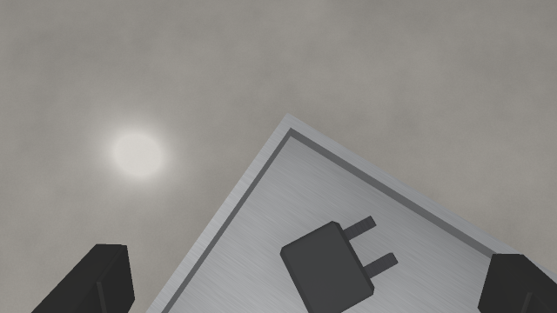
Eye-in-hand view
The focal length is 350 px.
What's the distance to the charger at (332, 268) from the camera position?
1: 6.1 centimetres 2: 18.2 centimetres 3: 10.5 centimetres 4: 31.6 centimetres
2

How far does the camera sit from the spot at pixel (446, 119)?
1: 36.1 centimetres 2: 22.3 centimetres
2

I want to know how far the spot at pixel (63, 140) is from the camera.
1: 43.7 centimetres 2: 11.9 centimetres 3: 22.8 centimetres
3

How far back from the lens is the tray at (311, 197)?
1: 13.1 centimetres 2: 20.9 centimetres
2

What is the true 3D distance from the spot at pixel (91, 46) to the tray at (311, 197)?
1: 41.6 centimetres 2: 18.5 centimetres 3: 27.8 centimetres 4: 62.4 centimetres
2

